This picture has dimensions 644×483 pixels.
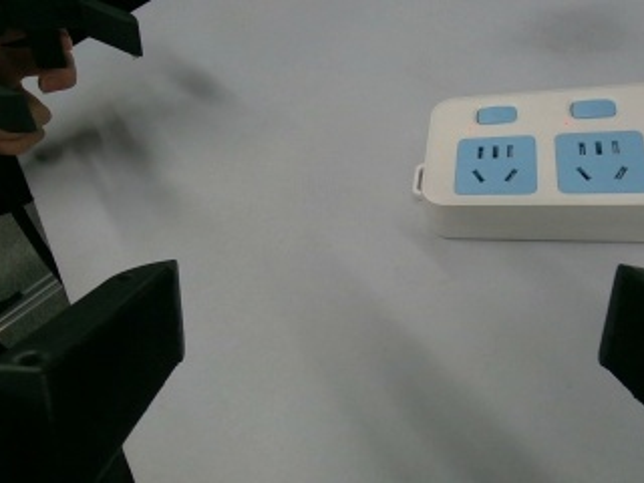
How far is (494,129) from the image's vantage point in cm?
20.3

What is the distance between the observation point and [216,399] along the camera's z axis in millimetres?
207

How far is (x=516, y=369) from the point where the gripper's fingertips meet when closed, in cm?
9.7

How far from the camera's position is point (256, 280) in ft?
0.778

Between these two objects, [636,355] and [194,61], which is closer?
[636,355]

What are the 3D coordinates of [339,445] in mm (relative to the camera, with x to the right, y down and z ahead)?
(7, 83, 178)

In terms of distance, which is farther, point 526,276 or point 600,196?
point 526,276

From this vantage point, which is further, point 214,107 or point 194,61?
point 194,61

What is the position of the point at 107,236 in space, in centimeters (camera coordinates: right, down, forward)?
(-14.1, -0.3, 29.7)

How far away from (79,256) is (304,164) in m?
0.160

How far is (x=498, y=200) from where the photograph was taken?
0.182 metres

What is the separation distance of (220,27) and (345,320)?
12.98 inches

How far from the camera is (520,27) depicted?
0.922ft

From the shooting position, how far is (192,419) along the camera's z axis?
20.6 cm

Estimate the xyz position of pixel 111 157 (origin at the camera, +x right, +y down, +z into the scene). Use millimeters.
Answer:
(-162, -65, 347)

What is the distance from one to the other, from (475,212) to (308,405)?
112 mm

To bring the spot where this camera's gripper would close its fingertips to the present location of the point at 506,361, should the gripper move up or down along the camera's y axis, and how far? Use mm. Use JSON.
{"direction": "down", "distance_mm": 42}

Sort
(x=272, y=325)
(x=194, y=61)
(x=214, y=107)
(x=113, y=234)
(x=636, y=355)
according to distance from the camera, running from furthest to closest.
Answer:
(x=194, y=61), (x=214, y=107), (x=113, y=234), (x=272, y=325), (x=636, y=355)

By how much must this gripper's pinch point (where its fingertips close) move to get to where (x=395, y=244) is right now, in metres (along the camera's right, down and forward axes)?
(0.023, -0.005, 0.109)

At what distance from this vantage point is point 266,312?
224mm

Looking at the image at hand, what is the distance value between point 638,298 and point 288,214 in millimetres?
195

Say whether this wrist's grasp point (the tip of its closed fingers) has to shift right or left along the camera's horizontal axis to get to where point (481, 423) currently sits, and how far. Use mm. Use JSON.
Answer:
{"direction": "right", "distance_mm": 47}

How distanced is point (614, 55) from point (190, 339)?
0.286m

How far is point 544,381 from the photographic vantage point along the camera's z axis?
0.165 metres

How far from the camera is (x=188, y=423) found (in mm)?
205

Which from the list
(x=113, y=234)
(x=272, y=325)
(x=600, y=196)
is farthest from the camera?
(x=113, y=234)

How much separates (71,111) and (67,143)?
0.050 m
